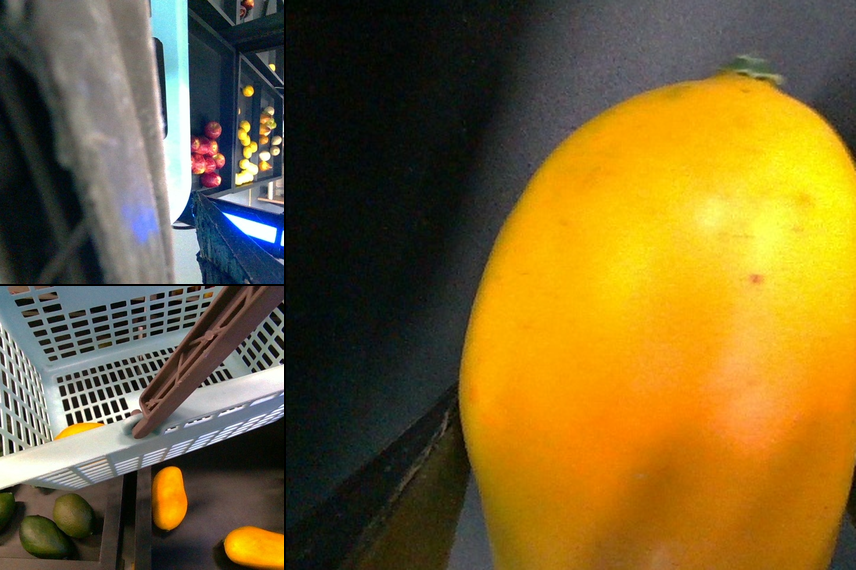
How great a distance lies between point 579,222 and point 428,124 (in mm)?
66

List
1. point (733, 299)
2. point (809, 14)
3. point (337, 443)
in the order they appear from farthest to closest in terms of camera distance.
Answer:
point (337, 443)
point (809, 14)
point (733, 299)

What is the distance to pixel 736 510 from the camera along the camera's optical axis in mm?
66

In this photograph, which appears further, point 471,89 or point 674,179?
point 471,89

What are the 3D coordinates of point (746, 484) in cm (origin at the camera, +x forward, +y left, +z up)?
(6.6, -2.1, -2.4)

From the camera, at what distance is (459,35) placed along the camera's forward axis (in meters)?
0.12

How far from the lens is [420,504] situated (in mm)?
76

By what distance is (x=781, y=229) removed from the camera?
0.213 feet

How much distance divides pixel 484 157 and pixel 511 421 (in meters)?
0.07

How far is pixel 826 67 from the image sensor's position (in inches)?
4.08

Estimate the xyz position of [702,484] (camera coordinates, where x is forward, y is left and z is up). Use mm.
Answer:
(66, -16, -24)

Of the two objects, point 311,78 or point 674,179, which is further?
point 311,78

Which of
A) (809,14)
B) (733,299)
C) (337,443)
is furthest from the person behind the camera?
(337,443)

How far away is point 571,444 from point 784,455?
2.6 cm

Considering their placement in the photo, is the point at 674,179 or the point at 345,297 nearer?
the point at 674,179

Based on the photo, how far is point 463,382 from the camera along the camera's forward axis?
0.08 meters

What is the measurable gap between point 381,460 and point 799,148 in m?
0.07

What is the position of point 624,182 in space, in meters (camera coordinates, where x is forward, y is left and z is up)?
(0.069, -0.007, 0.013)

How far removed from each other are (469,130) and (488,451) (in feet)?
0.23

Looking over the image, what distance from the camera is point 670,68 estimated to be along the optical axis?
0.357 ft

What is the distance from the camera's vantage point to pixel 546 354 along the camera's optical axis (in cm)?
7.0

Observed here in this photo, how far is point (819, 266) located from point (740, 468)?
0.03m

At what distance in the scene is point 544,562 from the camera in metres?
0.07
